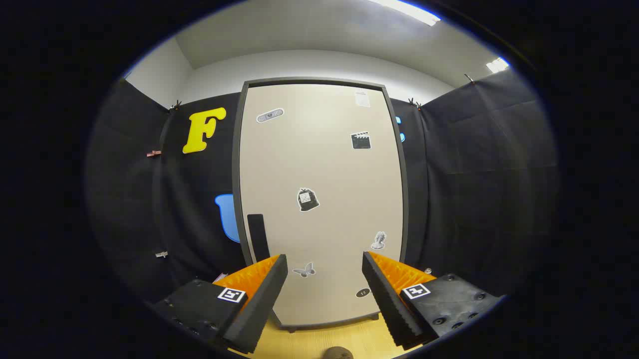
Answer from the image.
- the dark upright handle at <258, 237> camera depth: 28.3 cm
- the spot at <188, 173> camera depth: 67.1 cm
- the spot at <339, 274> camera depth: 30.7 cm
